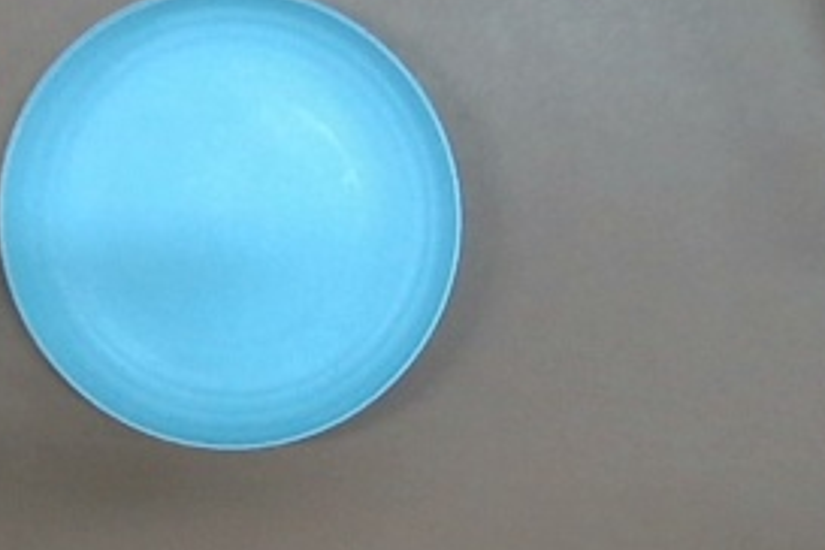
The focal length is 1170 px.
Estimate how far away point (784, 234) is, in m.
0.52
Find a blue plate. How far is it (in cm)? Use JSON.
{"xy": [225, 173], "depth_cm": 52.1}
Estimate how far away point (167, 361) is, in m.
0.53
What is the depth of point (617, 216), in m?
0.52
